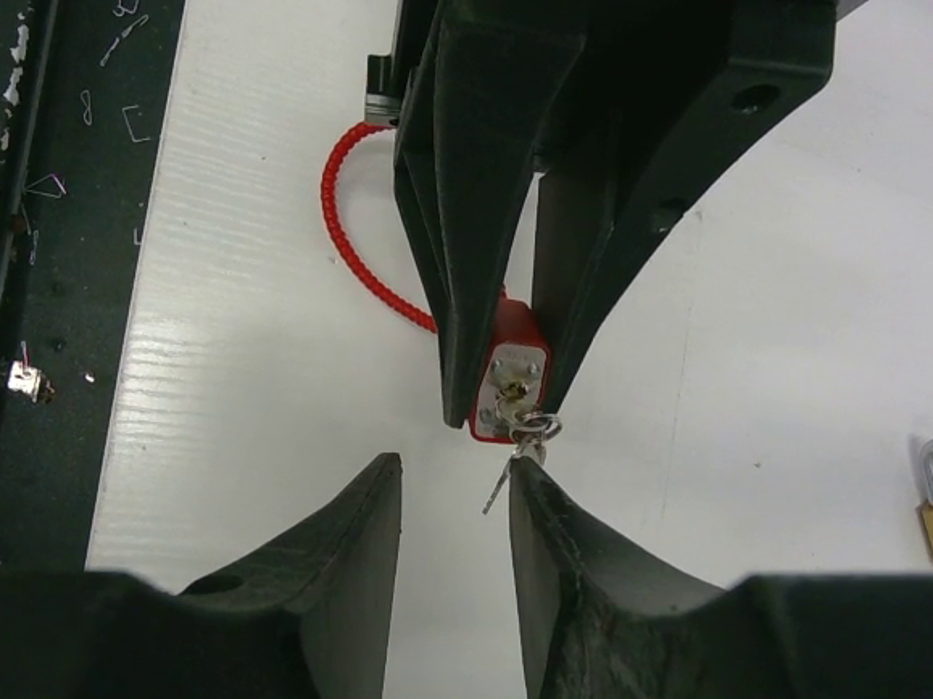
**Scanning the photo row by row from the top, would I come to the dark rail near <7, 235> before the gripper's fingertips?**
Yes.

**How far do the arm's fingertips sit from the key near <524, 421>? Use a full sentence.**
The distance from the fingertips to the key near <524, 421> is 31 millimetres.

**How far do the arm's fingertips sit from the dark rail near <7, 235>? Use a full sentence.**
The distance from the fingertips to the dark rail near <7, 235> is 187 millimetres.

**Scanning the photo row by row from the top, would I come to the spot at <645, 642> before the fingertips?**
No.

